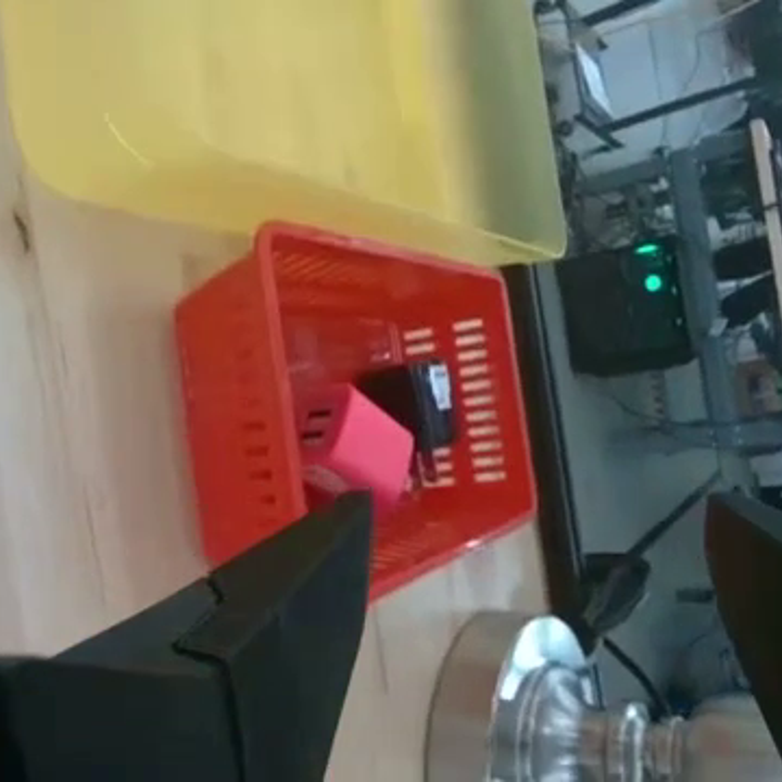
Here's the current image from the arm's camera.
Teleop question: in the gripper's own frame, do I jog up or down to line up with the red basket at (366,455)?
down

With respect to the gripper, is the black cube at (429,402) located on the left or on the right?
left

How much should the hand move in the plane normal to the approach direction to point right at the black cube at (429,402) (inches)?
left 1.2 in, down 2.1 in

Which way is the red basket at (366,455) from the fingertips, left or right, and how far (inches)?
left 2.0 in

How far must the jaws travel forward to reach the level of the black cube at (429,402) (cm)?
18.3 cm

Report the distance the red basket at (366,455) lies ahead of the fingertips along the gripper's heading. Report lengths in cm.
13.4 cm

